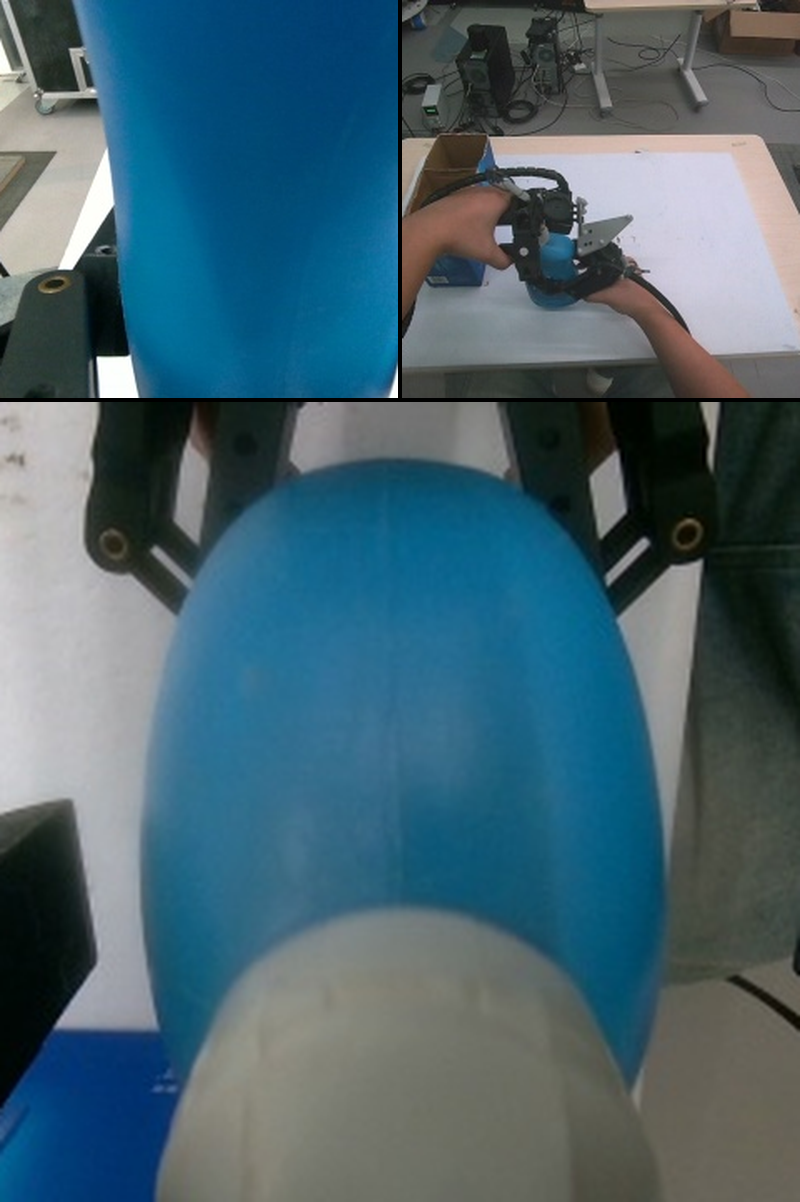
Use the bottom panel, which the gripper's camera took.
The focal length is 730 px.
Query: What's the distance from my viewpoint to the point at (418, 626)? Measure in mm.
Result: Roughly 84 millimetres
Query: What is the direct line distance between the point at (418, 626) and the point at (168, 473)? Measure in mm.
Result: Roughly 69 millimetres
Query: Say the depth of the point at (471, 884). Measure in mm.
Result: Roughly 82 millimetres
